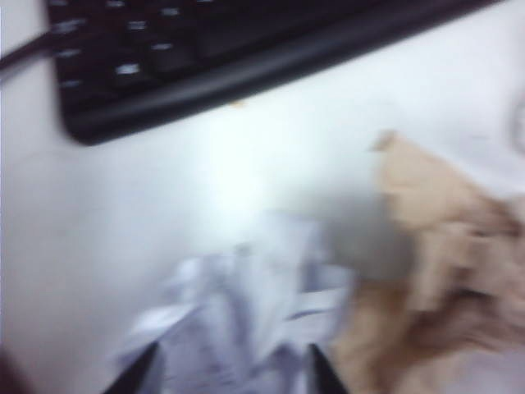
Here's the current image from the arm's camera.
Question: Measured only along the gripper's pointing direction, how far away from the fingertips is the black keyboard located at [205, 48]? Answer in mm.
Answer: 126 mm

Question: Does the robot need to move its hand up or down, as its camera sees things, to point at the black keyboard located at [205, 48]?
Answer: up

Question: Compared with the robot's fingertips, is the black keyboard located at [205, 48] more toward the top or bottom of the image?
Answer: top

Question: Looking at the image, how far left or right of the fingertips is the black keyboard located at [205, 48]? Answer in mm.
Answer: left 23 mm

